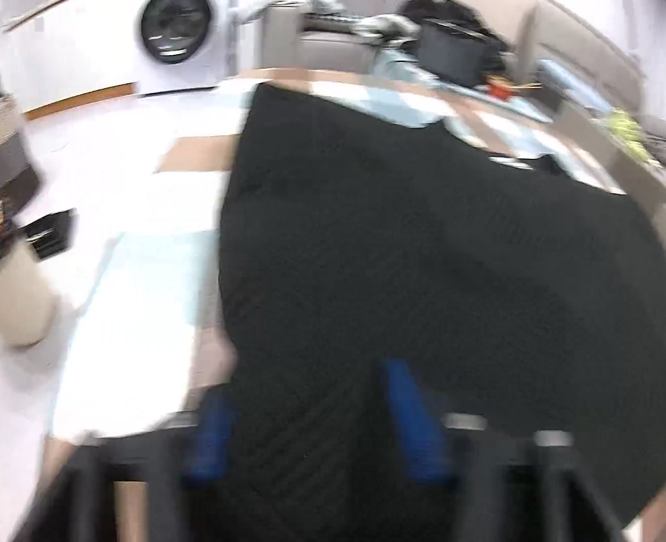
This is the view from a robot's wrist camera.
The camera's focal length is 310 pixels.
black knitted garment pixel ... <430, 264>
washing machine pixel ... <175, 29>
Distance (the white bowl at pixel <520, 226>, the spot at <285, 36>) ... white bowl not found
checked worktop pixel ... <497, 121>
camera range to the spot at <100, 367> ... 4.2 inches
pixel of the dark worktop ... no dark worktop in view
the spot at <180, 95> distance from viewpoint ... 61.9 inches
